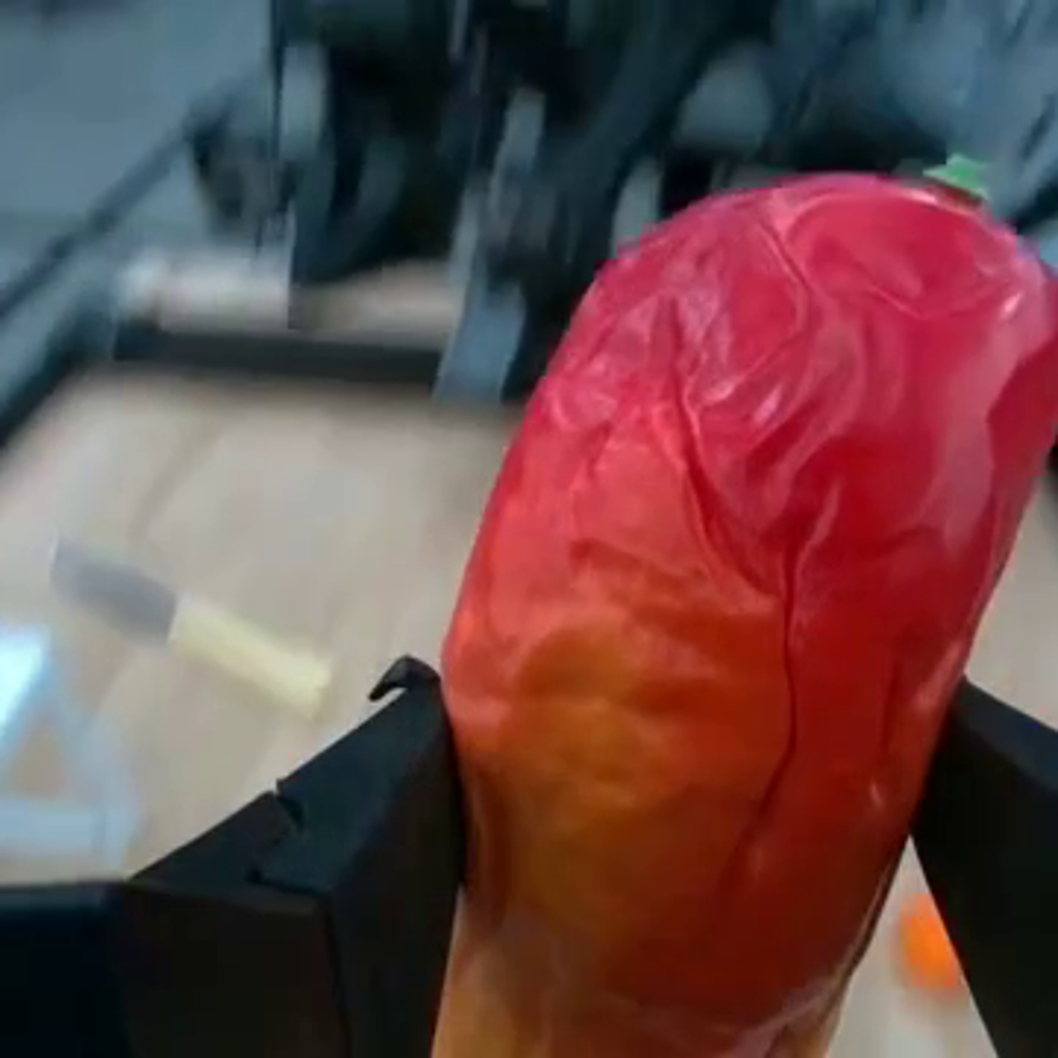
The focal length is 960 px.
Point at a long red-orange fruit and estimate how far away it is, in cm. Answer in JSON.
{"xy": [800, 407], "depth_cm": 8.0}
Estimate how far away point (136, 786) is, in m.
0.473
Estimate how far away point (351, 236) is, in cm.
42.0
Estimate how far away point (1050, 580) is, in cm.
60.9
